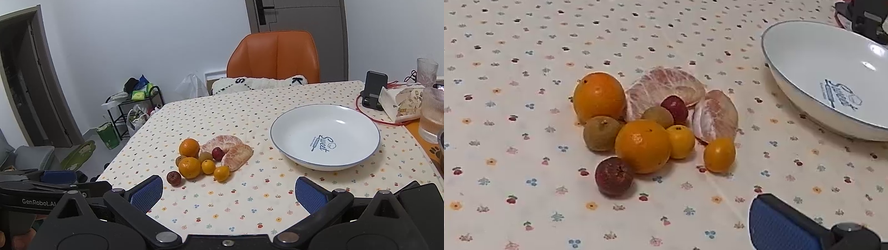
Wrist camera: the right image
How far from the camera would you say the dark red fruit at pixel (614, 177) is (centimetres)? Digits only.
30.7

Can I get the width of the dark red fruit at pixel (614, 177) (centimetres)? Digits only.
2.7

